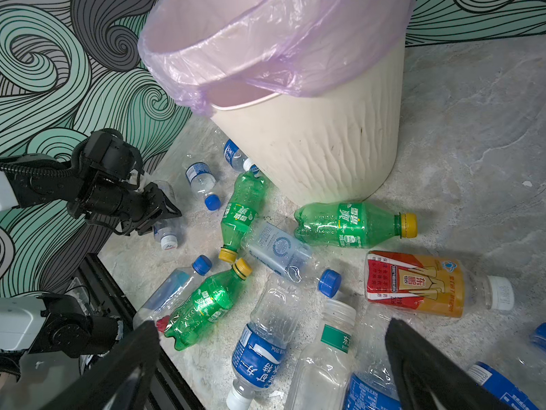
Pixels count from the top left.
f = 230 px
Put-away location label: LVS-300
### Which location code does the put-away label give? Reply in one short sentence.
The label gives the location code LVS-300.

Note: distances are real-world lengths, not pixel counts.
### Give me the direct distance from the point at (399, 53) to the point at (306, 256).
9.5 in

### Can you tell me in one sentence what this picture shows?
Plastic bottles lie scattered on a grey surface around a pale bin with a thin liner, with a black robot arm reaching in from the left and a swirling patterned backdrop behind.

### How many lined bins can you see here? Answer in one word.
One

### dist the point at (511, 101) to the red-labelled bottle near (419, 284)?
12.0 in

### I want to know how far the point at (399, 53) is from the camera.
8.4 in

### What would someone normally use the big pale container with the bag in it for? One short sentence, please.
It is normally used for collecting rubbish.

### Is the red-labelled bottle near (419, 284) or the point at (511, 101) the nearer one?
the red-labelled bottle near (419, 284)

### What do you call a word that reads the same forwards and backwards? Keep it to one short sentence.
It is called a palindrome.

